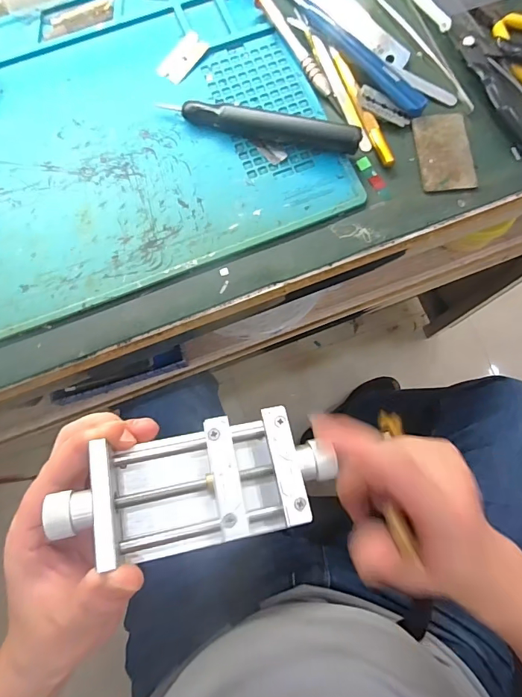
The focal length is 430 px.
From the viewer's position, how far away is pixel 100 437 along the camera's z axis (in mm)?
205

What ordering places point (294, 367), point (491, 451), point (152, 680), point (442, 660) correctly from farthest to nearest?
point (294, 367) > point (491, 451) > point (152, 680) > point (442, 660)

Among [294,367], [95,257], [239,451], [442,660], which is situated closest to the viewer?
[239,451]

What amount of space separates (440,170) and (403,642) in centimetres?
39.3

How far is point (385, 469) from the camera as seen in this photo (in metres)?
0.216

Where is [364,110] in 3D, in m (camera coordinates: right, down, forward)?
(0.073, -0.169, 0.306)

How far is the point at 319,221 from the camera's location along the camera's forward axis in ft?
0.959

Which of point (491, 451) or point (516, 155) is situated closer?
point (516, 155)

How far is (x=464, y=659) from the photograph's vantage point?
16.67 inches

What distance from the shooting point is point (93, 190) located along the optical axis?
301 millimetres

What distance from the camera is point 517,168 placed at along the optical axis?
301 millimetres

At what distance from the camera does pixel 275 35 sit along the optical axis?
0.327m

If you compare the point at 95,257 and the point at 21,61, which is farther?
the point at 21,61

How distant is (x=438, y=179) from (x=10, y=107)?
1.027 feet

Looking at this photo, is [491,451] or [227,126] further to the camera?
[491,451]

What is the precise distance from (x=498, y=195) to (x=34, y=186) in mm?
324

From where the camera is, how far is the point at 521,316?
44.00 inches

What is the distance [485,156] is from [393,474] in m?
0.236

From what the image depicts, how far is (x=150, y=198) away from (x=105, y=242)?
44mm

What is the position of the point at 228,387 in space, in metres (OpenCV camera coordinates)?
(-0.082, 0.099, 1.086)

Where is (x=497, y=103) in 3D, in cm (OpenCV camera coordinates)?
(16.9, -17.5, 30.8)

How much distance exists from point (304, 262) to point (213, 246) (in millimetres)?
62

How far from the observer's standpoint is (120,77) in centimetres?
32.1
